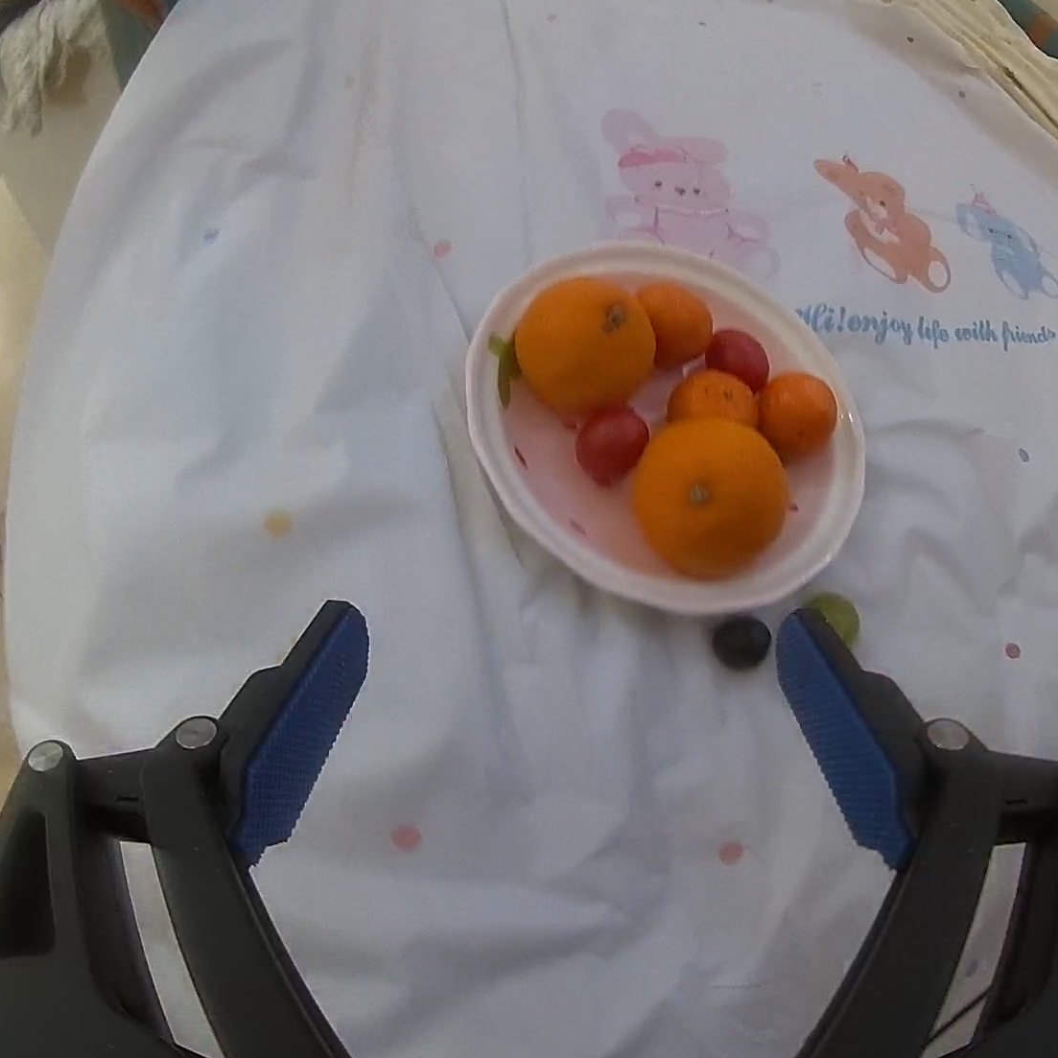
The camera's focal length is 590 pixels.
> State which way the large orange at column 708, row 485 must move sideways for it to be horizontally centred in the photo.
left
> Horizontal direction for moving the large orange at column 708, row 485 to the white plate at column 521, row 442? (left/right)
left
> So the gripper opens to 0.1m. Is the white plate at column 521, row 442 narrow enough for it? Return a boolean.
False
> width of the large orange at column 708, row 485 more than 0.03m? Return a boolean.
True
> If the robot picked up the white plate at column 521, row 442, which way would it have to carry it in the image to reach the white cloth at column 569, row 849, down or up?
down
> To be placed on the red fruit at column 612, row 438, does the white cloth at column 569, row 849 have to go down or up in the frame?
up
> The large orange at column 708, row 485 won't move. To reach it, does the white cloth at column 569, row 849 go up or down in the image?
up
